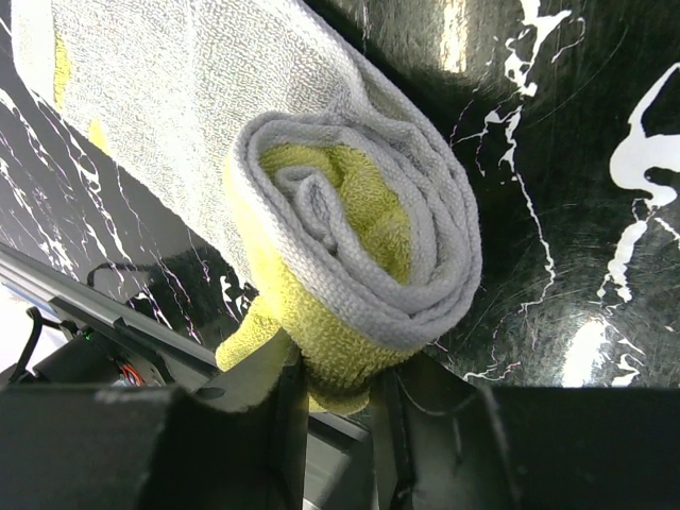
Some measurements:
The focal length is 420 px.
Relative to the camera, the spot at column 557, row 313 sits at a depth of 13.2 centimeters.
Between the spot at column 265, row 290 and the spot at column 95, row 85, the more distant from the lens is the spot at column 95, row 85.
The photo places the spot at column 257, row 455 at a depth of 6.1 centimeters.
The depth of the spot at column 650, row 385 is 12.8 centimeters.
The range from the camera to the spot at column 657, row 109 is 9.0 centimeters.
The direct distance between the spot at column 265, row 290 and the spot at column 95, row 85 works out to 15.8 centimeters.
